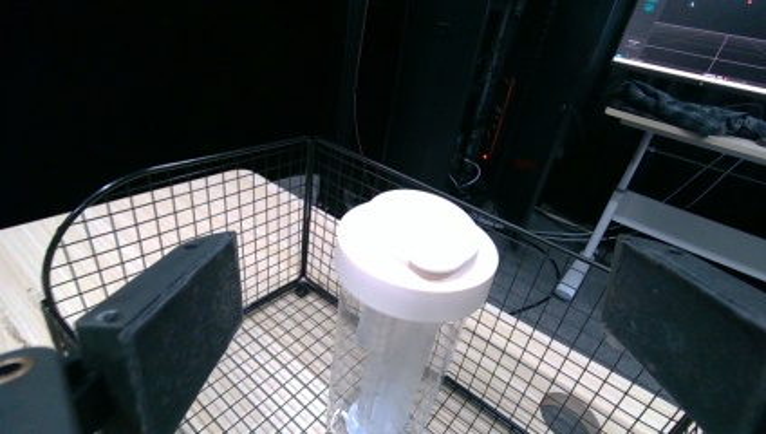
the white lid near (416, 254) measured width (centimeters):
8
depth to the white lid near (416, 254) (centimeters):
17
